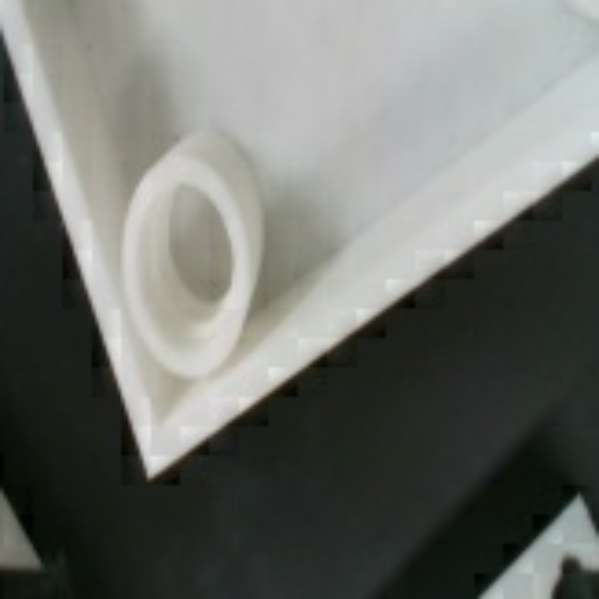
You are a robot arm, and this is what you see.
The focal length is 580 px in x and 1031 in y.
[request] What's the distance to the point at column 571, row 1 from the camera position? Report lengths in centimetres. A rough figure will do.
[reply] About 15 cm.
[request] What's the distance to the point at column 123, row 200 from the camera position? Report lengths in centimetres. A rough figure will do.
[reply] About 17 cm.
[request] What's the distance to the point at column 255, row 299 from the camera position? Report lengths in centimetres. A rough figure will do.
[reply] About 17 cm.
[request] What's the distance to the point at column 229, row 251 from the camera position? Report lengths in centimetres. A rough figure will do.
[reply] About 17 cm.
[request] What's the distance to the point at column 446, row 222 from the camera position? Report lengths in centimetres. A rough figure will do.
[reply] About 14 cm.
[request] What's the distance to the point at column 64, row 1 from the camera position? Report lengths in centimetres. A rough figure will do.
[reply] About 16 cm.
